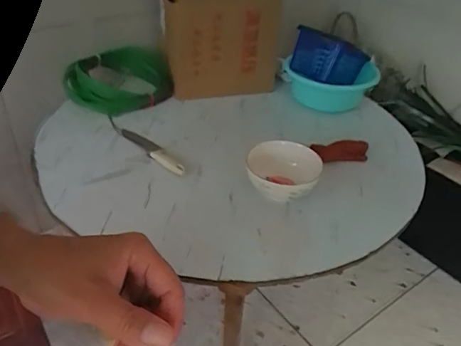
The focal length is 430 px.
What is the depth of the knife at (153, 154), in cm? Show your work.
Edges: (122, 128), (184, 172)
Actual size parallel to the image plane ≈ 20.9 cm
Apparent size = √((184 - 122)² + (172 - 128)²) = 76 px
Distance from the camera = focal length · actual size / apparent size = 430 · 20.9 / 76 = 118.2 cm
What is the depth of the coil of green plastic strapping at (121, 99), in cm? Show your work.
Edges: (66, 94), (168, 67)
Actual size parallel to the image plane ≈ 35.7 cm
Apparent size = √((168 - 66)² + (94 - 67)²) = 106 px
Distance from the camera = focal length · actual size / apparent size = 430 · 35.7 / 106 = 144.8 cm
